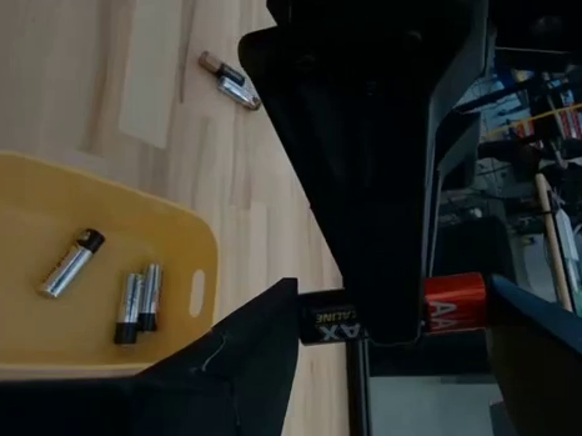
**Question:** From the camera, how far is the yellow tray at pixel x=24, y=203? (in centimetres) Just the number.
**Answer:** 24.3

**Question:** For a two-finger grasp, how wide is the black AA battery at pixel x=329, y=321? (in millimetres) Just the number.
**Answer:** 14

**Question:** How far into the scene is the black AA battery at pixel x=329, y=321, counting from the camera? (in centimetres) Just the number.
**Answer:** 9.7

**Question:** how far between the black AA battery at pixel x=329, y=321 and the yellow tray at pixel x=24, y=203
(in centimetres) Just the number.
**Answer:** 24.5

